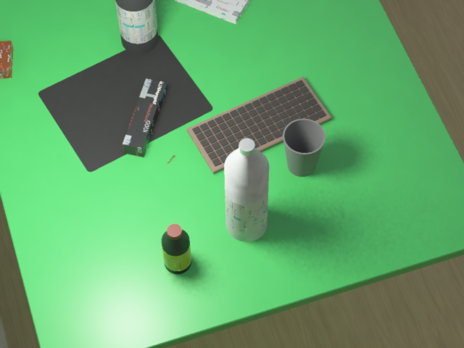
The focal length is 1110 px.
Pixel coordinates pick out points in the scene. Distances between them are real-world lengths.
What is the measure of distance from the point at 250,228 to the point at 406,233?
0.34 metres

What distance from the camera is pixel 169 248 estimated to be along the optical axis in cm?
222.0

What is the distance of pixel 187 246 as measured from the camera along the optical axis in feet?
7.31

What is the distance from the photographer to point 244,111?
2.50m

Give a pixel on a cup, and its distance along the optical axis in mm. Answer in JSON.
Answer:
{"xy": [303, 142], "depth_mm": 2425}

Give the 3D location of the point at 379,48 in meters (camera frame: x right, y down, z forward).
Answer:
(0.347, -0.294, 2.606)

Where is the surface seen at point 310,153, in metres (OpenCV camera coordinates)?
(0.165, -0.043, 2.321)

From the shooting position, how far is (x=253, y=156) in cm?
211.6

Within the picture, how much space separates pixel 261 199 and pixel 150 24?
0.56 meters

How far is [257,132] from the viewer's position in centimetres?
246.7

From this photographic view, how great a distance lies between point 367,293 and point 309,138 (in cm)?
94.0

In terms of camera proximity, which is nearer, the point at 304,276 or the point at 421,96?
the point at 304,276

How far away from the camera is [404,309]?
3.19 meters

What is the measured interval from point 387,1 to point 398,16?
0.243ft

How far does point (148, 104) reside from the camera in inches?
97.75

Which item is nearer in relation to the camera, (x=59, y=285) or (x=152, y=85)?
(x=59, y=285)

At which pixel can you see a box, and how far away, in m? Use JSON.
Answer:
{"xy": [144, 118], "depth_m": 2.463}

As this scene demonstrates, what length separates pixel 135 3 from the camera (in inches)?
96.31
